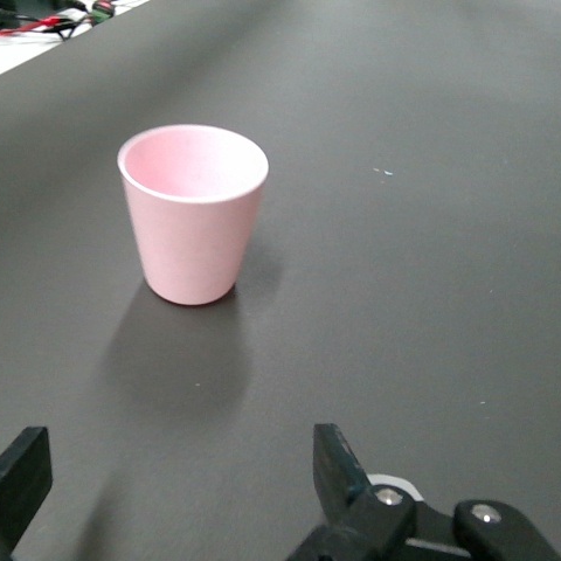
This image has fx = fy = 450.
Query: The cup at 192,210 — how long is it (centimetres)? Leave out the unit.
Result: 9.9
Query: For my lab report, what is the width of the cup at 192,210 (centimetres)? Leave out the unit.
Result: 7.0
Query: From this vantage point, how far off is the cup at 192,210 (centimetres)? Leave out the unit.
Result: 20.8
